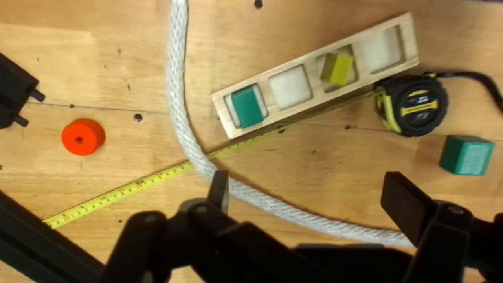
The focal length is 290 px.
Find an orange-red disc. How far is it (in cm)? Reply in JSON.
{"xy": [83, 135], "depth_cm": 29.8}
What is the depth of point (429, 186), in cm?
35.9
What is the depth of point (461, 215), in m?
0.112
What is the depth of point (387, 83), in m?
0.298
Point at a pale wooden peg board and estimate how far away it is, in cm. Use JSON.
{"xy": [367, 78], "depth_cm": 30.0}
